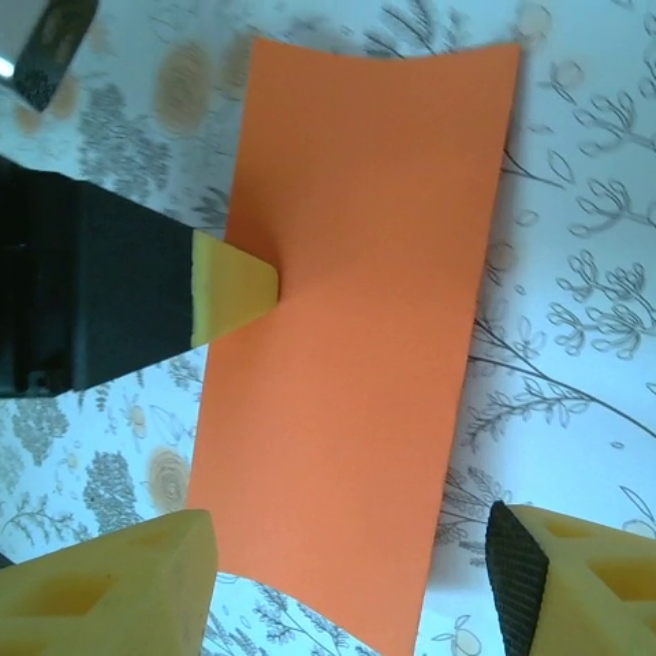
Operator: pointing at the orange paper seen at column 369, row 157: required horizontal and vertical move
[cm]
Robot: right: 1 cm, up: 5 cm
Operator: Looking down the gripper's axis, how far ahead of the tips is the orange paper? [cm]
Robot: 12 cm
